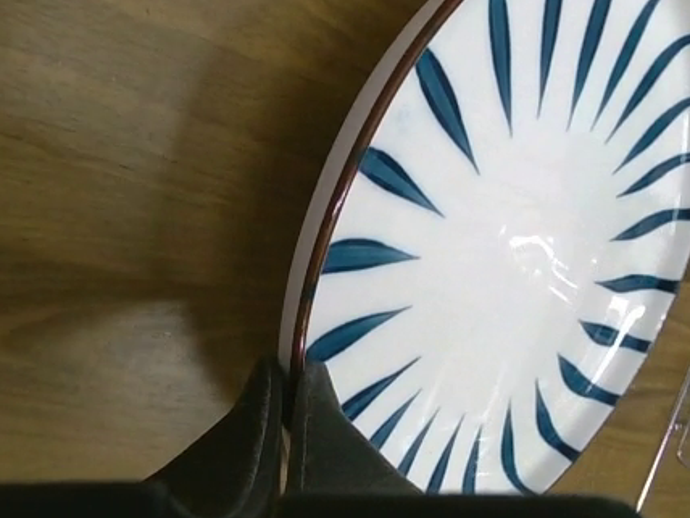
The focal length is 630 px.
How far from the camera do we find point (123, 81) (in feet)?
0.45

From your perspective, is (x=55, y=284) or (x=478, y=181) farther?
(x=478, y=181)

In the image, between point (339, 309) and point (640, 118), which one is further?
point (640, 118)

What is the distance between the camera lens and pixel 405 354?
184 mm

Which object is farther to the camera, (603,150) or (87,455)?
(603,150)

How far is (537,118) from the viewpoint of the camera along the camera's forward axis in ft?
0.63

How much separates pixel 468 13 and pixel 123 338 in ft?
0.38

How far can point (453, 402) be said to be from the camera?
20.9 cm

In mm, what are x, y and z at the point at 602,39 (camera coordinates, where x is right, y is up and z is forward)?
(76, 65, 193)

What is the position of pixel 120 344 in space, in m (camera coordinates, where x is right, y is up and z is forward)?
(-0.057, -0.022, 0.156)

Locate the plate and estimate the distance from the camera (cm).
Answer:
(527, 225), 20.8 cm

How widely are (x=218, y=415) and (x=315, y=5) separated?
11.3 centimetres

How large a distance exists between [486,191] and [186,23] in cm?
9.5

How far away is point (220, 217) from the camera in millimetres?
160

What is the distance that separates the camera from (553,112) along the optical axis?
0.20m

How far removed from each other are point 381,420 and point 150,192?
9.1cm

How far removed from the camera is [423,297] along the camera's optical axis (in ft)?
0.60

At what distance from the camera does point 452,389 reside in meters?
0.21
